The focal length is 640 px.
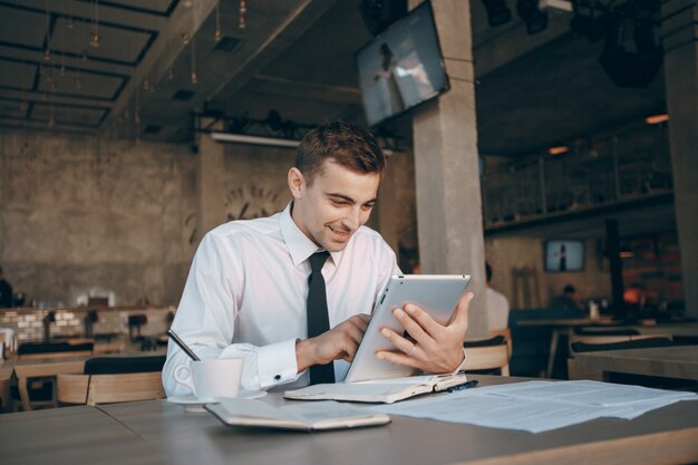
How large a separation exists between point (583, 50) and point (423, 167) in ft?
16.6

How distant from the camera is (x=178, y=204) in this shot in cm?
1331

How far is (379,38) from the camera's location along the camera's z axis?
222 inches

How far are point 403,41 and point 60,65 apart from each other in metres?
6.01

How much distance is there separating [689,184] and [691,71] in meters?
1.08

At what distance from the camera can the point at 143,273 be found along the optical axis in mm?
12828

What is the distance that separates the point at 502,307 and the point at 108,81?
7074mm

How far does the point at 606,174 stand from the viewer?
13.2m

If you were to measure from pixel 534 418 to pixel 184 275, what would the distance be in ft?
41.8

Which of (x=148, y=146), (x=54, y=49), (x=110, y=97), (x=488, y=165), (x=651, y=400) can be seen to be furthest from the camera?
(x=488, y=165)

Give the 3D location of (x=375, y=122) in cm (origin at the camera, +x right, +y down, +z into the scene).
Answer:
(24, -103, 595)

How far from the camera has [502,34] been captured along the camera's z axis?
9211 millimetres

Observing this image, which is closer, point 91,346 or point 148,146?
point 91,346

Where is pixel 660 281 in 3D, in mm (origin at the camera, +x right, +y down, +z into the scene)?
(7109, 1119, 14586)

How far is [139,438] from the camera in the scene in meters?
0.92

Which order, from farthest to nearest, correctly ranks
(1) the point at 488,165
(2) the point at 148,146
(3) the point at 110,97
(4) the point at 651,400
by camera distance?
1. (1) the point at 488,165
2. (2) the point at 148,146
3. (3) the point at 110,97
4. (4) the point at 651,400

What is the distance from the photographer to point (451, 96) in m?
5.19

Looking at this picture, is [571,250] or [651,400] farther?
[571,250]

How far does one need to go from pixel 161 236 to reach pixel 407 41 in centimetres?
912

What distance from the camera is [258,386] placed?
1.42 metres

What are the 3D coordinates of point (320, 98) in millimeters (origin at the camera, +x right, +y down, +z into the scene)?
(-501, -2357, 11266)

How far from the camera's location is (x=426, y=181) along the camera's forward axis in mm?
5227

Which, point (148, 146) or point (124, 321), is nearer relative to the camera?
point (124, 321)
